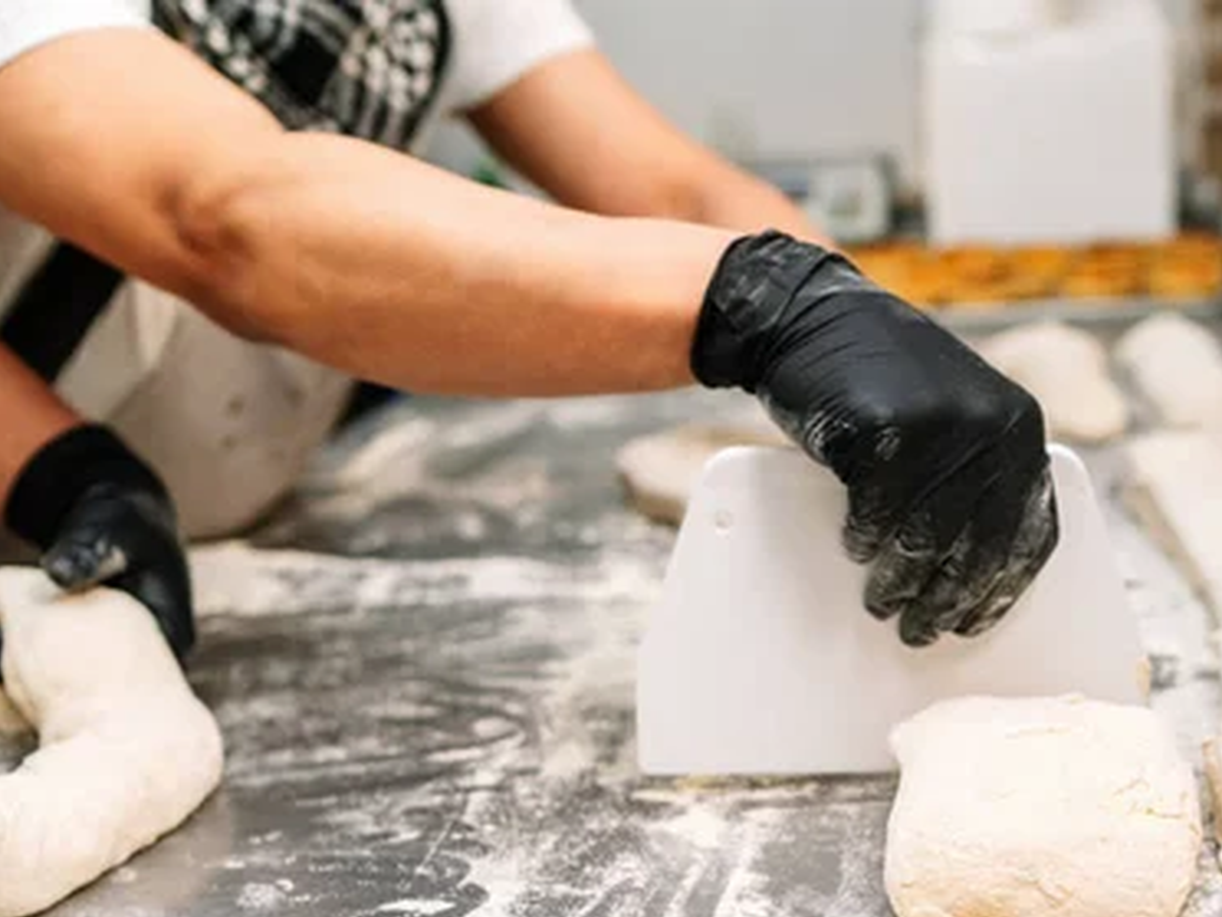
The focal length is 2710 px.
Depth to the black latex glove at pixel (891,432), please.
a. 168 cm
b. 108 cm
Answer: b.
Estimate the distance between the camera and the white dough scraper.
a. 214 cm
b. 116 cm
Answer: b.
Can u tell how long the white dough scraper is
a. 21 cm
b. 32 cm
Answer: a.
